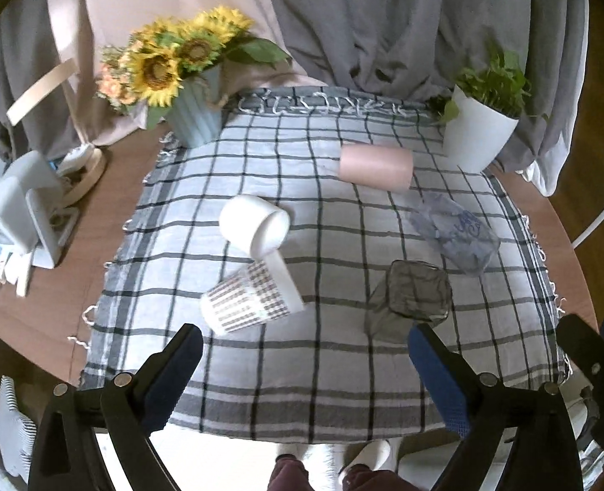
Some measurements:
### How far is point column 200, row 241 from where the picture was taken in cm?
33.8 centimeters

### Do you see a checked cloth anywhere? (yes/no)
Yes

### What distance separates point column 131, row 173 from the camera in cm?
44.0 centimeters

